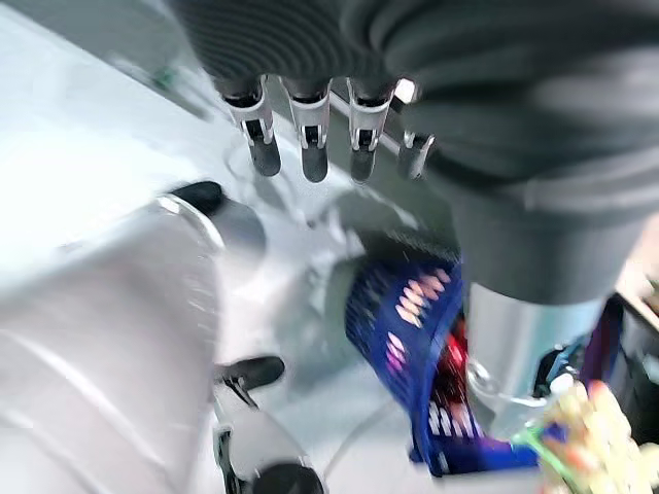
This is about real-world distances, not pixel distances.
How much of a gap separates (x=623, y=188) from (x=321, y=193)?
64.0 cm

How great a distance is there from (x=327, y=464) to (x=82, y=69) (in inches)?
35.47

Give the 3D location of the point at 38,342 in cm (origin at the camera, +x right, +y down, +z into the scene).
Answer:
(-12.9, 3.3, 13.9)

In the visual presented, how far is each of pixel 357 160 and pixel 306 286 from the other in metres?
0.526

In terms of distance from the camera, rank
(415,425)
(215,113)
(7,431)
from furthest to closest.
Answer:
1. (215,113)
2. (415,425)
3. (7,431)

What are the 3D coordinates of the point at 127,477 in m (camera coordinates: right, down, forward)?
(-0.086, 0.087, 0.132)

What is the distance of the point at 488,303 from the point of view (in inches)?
2.75

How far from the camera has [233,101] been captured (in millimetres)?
133

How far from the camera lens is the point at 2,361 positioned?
0.124m

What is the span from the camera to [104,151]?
511 mm

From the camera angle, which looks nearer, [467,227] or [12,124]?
[467,227]

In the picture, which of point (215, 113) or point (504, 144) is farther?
point (215, 113)

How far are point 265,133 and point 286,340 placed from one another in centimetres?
57.7

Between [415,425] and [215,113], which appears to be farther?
[215,113]

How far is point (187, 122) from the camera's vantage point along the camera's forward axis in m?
0.549

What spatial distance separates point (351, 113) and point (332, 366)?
66.5 cm

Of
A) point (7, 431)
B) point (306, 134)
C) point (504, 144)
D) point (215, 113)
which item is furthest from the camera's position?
point (215, 113)

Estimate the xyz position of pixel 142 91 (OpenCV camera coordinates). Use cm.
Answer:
(-31.0, -27.8, 51.6)

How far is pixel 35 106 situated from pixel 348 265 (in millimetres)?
579

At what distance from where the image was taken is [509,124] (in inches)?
1.82

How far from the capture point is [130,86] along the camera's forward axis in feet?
1.668

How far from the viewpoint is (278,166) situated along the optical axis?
182 millimetres

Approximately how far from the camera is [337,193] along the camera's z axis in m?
0.681
